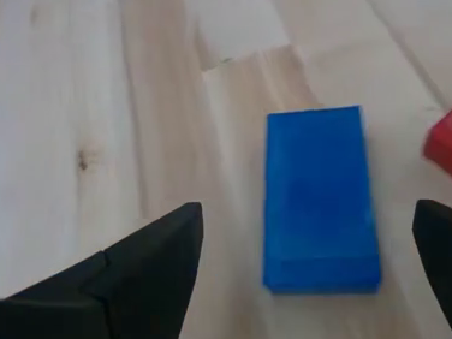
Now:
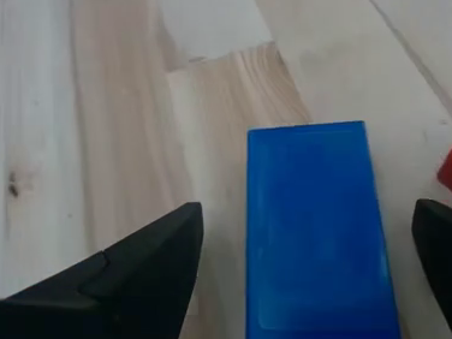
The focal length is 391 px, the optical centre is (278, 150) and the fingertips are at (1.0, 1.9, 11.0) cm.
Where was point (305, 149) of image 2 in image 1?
[313, 129]
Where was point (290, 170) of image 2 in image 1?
[300, 144]
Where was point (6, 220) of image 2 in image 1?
[77, 190]
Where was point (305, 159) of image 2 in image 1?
[312, 136]
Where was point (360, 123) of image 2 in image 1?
[357, 107]
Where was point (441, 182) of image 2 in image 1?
[423, 155]
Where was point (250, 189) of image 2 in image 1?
[268, 158]
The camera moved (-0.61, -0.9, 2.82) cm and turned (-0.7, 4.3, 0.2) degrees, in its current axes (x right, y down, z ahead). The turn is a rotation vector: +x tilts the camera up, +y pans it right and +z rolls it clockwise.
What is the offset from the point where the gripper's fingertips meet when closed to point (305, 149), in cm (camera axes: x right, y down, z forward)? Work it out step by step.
Match in image 1: (313, 129)
Lens distortion: small
Without the rotation = (313, 129) rotated by (0.7, -4.3, -0.2) degrees = (283, 124)
Disparity in y = 124 - 149 = -25 px
Pixels from centre = 124 - 150 = -26 px
Depth = (focal length * move down - pixels from centre * move ahead) / disparity = (391 * (-0.9) - (-26) * 2.82) / (-25) = (-351.9 - (-73.32)) / (-25) = -278.58 / (-25) = 11.1 cm
Right of the camera = (x - centre x) * depth / focal length = (305 - 278) * 11.1 / 391 = 0.8 cm
Down from the camera = (y - centre y) * depth / focal length = (149 - 150) * 11.1 / 391 = 0.0 cm
From the fingertips = (right, down, depth) - fingertips = (0.8, 0.0, 11.1) - (1.0, 1.9, 11.0) = (-0.2, -1.9, 0.1) cm
Between the fingers? maybe
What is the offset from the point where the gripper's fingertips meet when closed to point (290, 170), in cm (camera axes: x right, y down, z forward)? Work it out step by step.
Match in image 1: (300, 144)
Lens distortion: small
Without the rotation = (300, 144) rotated by (0.7, -4.3, -0.2) degrees = (271, 139)
Disparity in y = 139 - 170 = -31 px
Pixels from centre = 139 - 150 = -11 px
Depth = (focal length * move down - pixels from centre * move ahead) / disparity = (391 * (-0.9) - (-11) * 2.82) / (-31) = (-351.9 - (-31.02)) / (-31) = -320.88 / (-31) = 10.4 cm
Right of the camera = (x - centre x) * depth / focal length = (290 - 278) * 10.4 / 391 = 0.3 cm
Down from the camera = (y - centre y) * depth / focal length = (170 - 150) * 10.4 / 391 = 0.5 cm
From the fingertips = (right, down, depth) - fingertips = (0.3, 0.5, 10.4) - (1.0, 1.9, 11.0) = (-0.7, -1.4, -0.6) cm
Between the fingers? maybe
